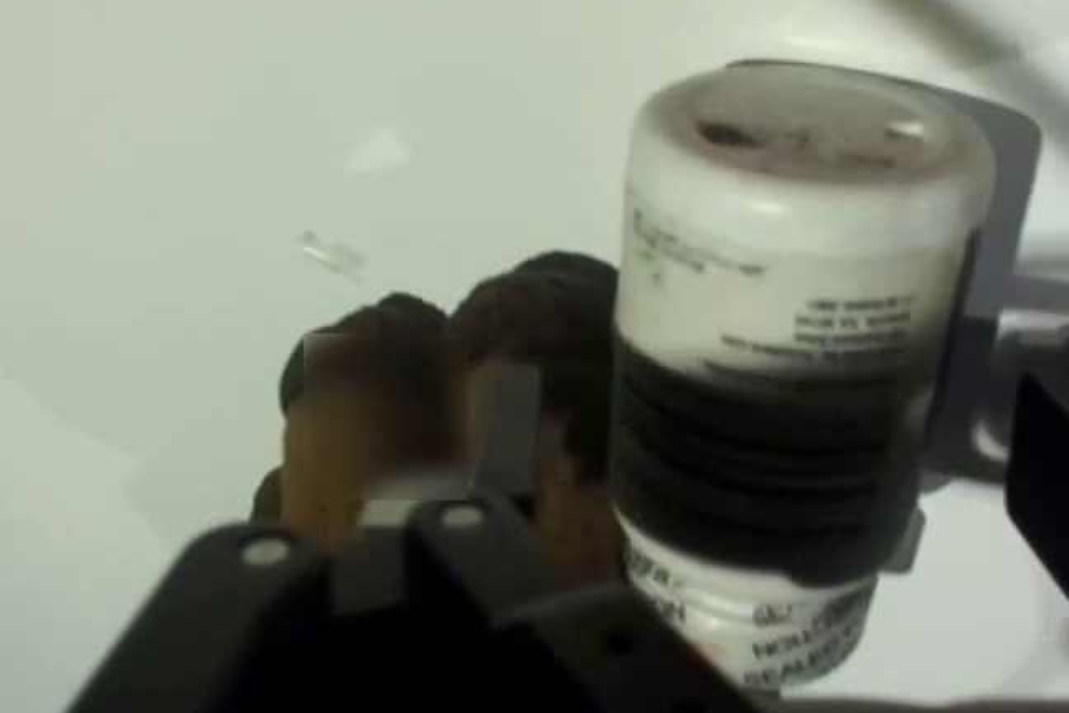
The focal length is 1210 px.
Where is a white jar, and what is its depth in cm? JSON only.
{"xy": [786, 294], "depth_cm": 14.0}
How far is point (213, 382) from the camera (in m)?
0.262
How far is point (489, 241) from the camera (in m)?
0.213
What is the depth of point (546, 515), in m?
0.175
